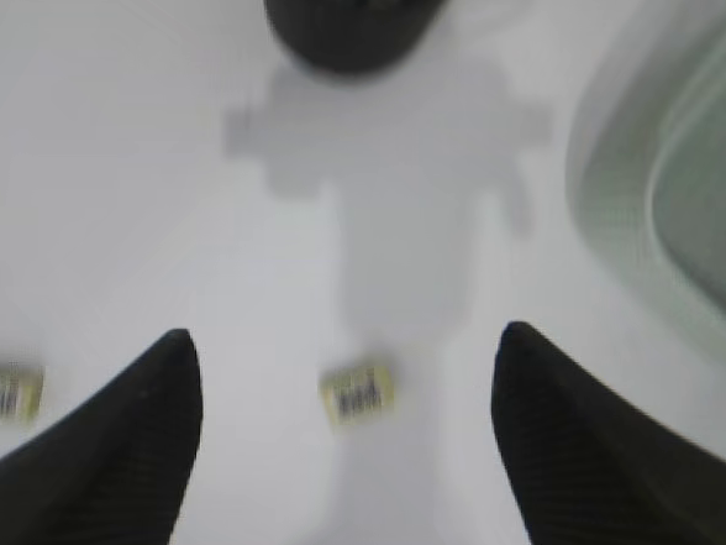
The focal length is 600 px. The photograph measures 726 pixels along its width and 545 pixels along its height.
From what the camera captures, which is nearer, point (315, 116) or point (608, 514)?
point (608, 514)

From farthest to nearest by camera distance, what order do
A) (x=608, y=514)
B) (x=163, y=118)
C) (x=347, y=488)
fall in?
(x=347, y=488) > (x=163, y=118) > (x=608, y=514)

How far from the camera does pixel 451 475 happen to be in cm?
29.7

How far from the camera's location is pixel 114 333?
277mm

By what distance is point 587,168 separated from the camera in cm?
28.9

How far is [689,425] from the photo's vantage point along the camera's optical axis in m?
0.303

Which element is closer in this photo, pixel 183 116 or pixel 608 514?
pixel 608 514

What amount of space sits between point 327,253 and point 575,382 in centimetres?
19.4

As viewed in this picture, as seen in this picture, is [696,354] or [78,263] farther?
[696,354]

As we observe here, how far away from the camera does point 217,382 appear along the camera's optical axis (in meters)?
0.283

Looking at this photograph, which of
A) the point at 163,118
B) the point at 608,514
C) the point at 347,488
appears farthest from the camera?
the point at 347,488

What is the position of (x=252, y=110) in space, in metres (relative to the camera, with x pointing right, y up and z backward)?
(-0.050, 0.073, -0.272)

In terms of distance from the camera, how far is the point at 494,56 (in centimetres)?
27.9

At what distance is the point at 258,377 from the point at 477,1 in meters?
0.201

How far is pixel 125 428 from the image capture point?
0.279ft

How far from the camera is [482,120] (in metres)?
0.282

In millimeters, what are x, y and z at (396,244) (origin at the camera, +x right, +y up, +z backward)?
(16, 13, -283)

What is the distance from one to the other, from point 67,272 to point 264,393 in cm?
10.4

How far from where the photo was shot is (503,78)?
281 mm

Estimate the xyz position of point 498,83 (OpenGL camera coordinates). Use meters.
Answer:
(0.063, 0.088, -0.281)

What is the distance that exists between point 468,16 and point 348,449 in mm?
209

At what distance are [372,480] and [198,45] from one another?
0.216m

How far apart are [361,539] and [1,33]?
28.1cm
